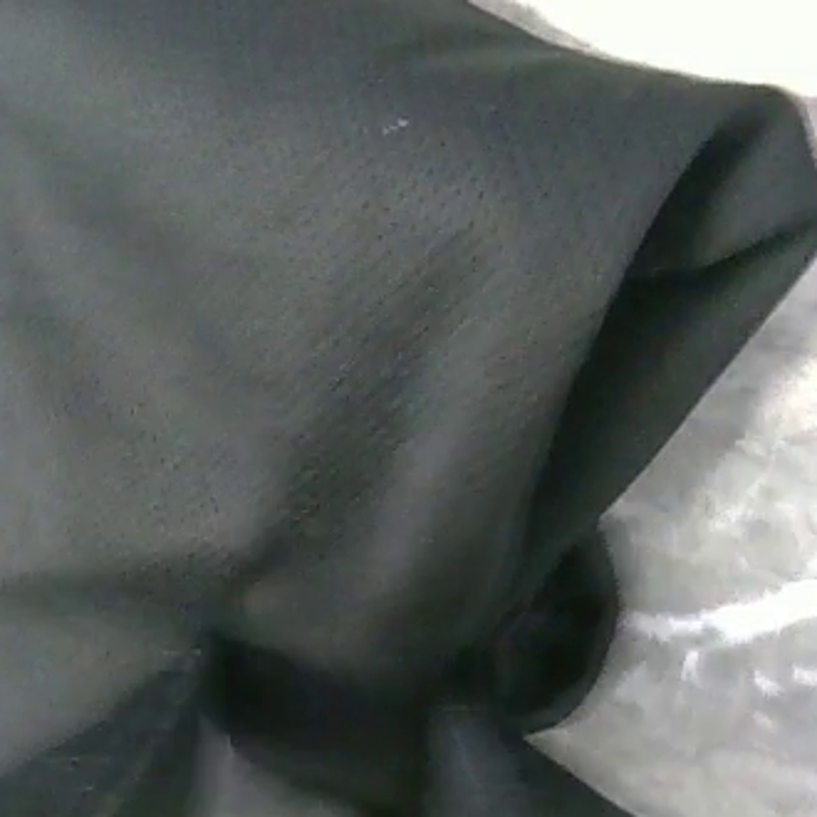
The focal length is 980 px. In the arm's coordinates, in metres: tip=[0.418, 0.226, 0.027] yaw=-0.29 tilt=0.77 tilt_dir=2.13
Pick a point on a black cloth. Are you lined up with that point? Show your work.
Black cloth: pixel (149, 360)
Where the gripper would land if it went straight down: (314, 668)
Offset right in the image ≈ -0.018 m
Offset up in the image ≈ 0.047 m
Image right, in the arm's axes = (cos(yaw), sin(yaw)) = (cos(-0.29), sin(-0.29)) = (0.958, -0.286)
Image up, in the arm's axes = (-sin(yaw), cos(yaw)) = (0.286, 0.958)
Move = offset right × image right + offset up × image up = -0.018 × (0.958, -0.286) + 0.047 × (0.286, 0.958) = (-0.004, 0.050) m
Target = tip + move = (0.418, 0.226) + (-0.004, 0.050) = (0.414, 0.276) m
Distance to move = √((-0.004)² + 0.050²) = 0.050 m
Lined up (within 0.02 m)? 0.050 ≥ 0.02, so no
